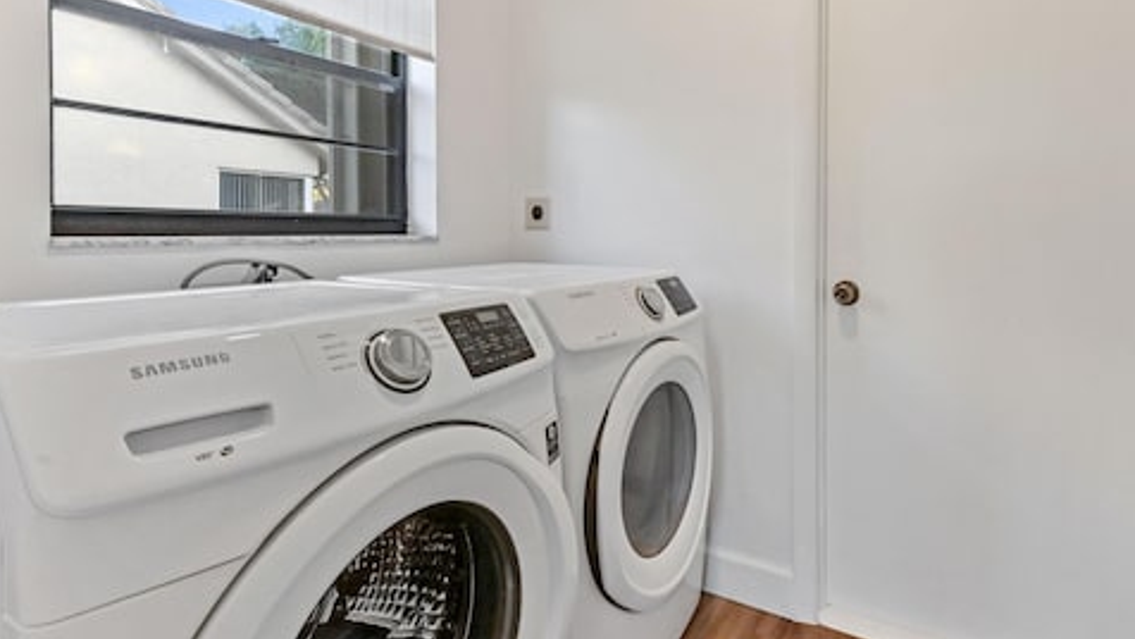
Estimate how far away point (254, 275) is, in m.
1.330
